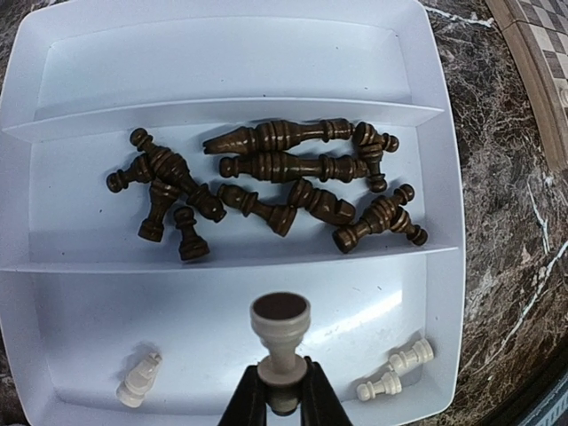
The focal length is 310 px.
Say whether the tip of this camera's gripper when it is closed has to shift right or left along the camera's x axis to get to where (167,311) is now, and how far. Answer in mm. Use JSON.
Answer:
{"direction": "left", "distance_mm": 65}

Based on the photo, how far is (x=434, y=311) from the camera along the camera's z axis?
0.555ft

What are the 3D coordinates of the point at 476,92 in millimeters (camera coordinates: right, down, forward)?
(160, -97, 195)

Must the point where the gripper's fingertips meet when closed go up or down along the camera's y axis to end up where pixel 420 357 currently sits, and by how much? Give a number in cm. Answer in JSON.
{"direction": "down", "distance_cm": 3.6}

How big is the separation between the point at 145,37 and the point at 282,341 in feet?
0.640

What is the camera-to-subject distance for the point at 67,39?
0.157 m

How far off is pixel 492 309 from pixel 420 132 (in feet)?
0.484

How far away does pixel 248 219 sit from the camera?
0.166 meters

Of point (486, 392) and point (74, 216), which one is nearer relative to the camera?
point (74, 216)

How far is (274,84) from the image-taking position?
6.81 inches

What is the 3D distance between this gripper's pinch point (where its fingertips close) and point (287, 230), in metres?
0.082

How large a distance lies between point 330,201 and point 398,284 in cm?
7.2

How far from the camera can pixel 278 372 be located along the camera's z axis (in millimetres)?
79

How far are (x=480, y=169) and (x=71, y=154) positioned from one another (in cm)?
28.1

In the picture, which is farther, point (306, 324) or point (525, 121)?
point (525, 121)

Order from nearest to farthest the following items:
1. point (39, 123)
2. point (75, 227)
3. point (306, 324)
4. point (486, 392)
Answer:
point (306, 324)
point (39, 123)
point (75, 227)
point (486, 392)

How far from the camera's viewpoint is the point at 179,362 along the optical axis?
16.0 cm

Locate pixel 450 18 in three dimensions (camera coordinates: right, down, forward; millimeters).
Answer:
(151, -170, 197)

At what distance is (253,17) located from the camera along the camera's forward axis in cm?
17.3

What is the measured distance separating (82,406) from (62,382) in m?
0.022

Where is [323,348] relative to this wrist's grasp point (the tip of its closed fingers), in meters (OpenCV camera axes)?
(0.026, 0.026, 0.077)

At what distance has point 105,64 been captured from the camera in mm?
161

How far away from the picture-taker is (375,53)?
18.2 cm

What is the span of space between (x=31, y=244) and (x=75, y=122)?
0.084m

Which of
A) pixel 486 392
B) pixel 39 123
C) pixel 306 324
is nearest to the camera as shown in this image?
pixel 306 324

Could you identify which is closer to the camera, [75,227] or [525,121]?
[75,227]

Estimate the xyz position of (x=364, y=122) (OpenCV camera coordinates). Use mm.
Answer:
(53, -56, 174)
